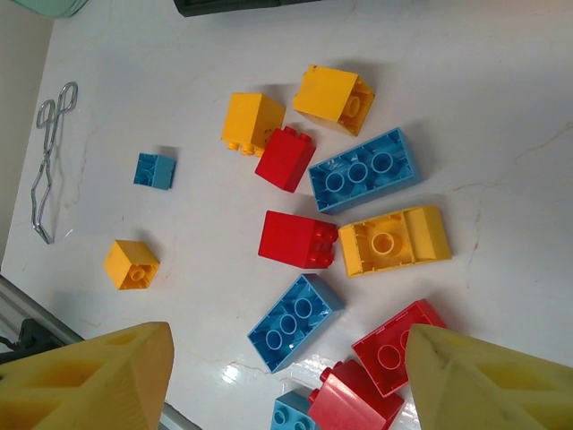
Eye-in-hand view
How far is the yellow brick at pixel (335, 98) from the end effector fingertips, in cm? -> 16.8
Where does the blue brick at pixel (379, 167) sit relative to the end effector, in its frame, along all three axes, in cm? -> right by 5.5, up by 0.2, forward by 13.6
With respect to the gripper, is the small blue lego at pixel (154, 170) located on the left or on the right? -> left
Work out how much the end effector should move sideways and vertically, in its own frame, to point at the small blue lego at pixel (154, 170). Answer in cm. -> left by 12.7, down by 3.9
